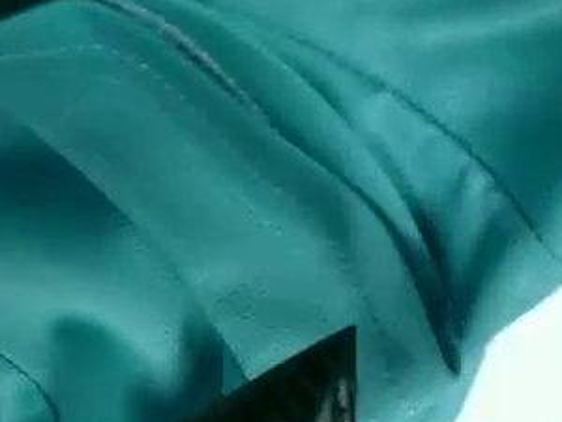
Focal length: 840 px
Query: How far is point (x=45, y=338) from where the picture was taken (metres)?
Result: 0.168 m
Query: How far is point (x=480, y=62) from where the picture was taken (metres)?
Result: 0.131 m
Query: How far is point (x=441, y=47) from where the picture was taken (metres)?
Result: 0.131 m
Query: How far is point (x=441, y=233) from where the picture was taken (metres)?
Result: 0.143 m
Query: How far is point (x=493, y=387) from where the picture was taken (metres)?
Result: 0.171 m
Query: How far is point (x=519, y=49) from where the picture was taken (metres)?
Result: 0.129 m
